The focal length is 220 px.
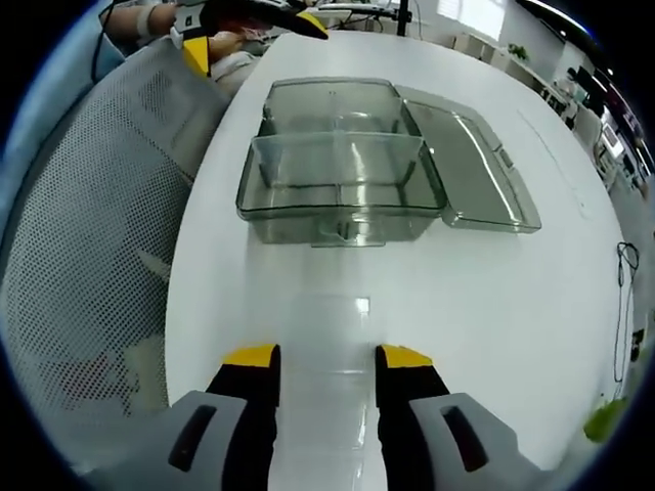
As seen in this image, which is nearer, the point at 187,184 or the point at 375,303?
the point at 375,303

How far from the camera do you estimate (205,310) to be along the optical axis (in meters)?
0.130

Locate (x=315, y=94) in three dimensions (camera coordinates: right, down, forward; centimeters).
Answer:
(-1.3, -15.6, 17.6)

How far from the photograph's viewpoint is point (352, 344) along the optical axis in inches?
4.84

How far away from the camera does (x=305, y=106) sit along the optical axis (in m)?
0.192

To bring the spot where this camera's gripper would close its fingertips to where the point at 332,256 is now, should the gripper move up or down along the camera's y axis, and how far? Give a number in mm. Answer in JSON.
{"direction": "up", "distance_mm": 58}

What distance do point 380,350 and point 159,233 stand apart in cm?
23.2

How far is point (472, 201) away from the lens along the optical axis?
12.9cm

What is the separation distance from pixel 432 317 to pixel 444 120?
18.7 cm

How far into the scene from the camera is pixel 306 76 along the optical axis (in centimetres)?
25.4

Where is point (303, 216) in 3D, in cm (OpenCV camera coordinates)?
(-1.2, -1.7, 10.6)

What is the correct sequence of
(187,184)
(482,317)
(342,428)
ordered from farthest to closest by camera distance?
1. (187,184)
2. (482,317)
3. (342,428)

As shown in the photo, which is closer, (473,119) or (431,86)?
(473,119)

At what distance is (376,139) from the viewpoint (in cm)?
12.0

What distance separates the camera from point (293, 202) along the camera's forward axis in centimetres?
15.9

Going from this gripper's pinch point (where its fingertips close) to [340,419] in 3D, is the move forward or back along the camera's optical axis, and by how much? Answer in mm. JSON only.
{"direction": "back", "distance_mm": 22}

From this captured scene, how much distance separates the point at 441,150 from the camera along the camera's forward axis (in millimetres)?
147

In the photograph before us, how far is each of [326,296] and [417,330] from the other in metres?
0.063

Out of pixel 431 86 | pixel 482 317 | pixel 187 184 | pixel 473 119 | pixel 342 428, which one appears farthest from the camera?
pixel 431 86

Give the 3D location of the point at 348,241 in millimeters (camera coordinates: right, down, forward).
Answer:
(14, -5, 146)

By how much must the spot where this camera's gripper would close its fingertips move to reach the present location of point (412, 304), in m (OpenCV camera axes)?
(0.051, -0.026, 0.006)

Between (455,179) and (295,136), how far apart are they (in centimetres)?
11.8

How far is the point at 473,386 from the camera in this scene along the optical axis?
0.106 meters

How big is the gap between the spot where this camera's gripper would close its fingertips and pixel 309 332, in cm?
1.9

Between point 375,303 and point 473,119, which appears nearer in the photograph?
point 375,303

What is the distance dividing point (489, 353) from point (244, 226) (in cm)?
21.0

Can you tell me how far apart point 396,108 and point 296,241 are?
0.137 m
